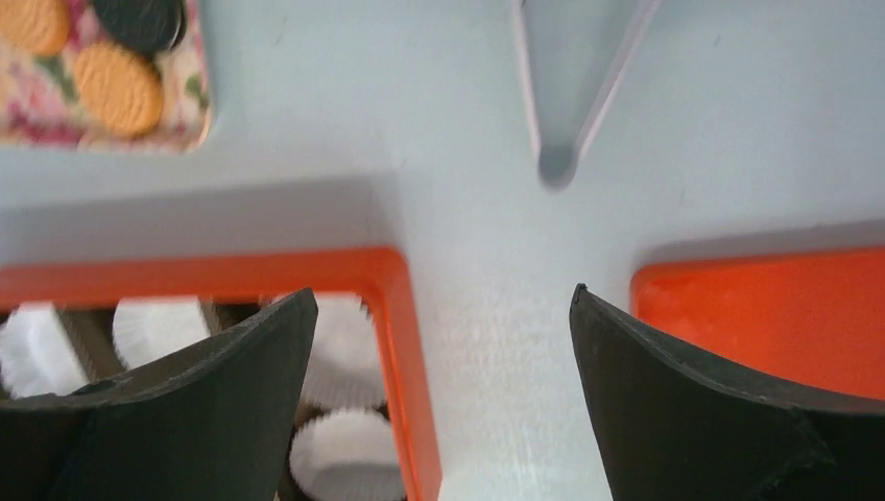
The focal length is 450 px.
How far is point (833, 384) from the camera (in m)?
0.26
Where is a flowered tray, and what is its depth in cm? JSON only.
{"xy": [44, 117], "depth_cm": 27.4}
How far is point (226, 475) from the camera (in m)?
0.09
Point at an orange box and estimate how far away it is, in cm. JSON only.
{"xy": [366, 271], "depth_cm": 23.8}
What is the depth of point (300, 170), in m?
0.26
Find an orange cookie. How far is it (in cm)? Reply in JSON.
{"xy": [118, 84], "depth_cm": 24.6}
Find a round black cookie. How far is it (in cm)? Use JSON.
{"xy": [142, 23], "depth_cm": 22.9}
